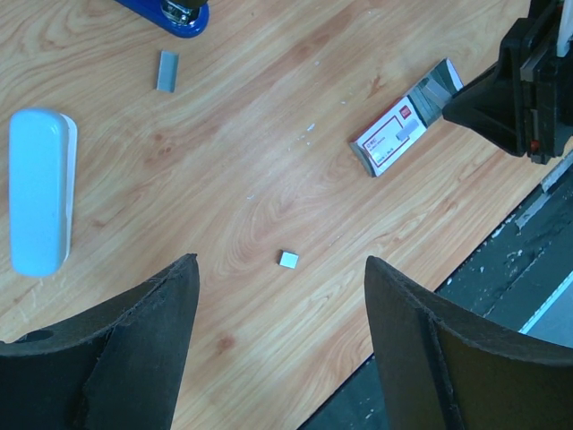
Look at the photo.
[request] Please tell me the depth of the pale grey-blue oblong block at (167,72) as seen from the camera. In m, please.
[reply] approx. 0.287 meters
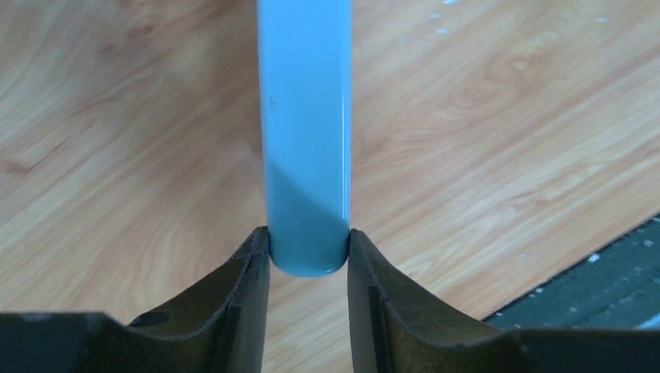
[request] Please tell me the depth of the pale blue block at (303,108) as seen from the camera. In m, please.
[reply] approx. 0.126 meters
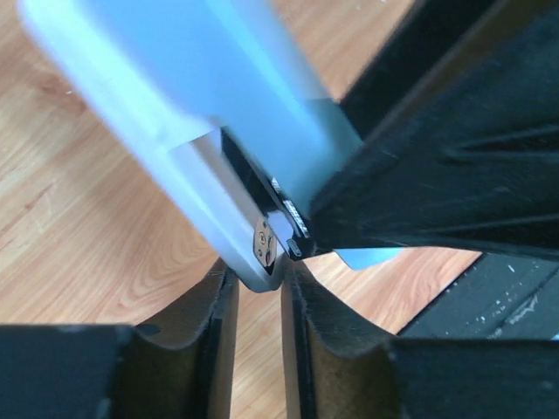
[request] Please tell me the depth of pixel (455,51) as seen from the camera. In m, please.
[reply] approx. 0.065 meters
